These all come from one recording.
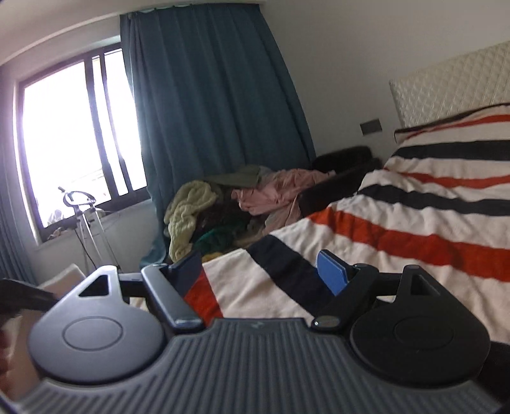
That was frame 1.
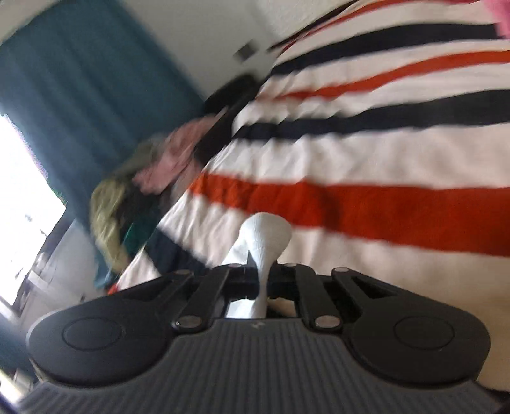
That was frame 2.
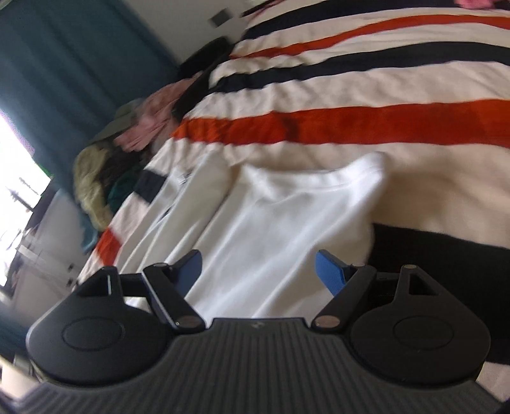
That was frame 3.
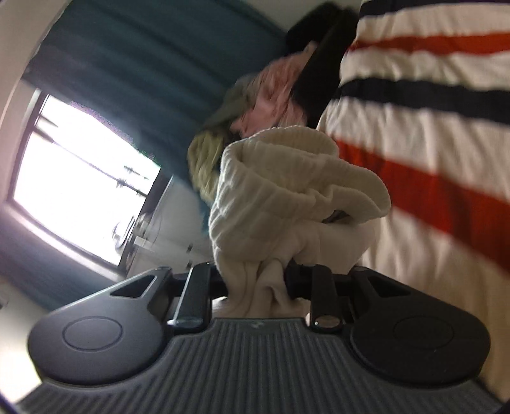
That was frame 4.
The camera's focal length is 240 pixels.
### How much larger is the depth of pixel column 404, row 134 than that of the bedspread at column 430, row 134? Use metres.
0.055

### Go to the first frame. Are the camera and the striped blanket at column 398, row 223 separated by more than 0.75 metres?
no

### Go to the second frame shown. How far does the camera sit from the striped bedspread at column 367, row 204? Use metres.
0.264

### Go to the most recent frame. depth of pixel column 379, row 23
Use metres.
0.502

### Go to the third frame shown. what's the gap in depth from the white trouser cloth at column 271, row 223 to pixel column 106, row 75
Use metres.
0.950

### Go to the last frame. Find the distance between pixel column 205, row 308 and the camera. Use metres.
0.065

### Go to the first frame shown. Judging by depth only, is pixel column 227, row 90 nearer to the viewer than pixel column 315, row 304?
no

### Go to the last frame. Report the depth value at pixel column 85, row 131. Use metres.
1.383

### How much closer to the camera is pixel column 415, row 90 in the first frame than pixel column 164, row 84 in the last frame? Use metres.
0.364

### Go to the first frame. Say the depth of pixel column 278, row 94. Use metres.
1.696

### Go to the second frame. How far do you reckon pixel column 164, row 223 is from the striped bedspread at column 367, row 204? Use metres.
0.468

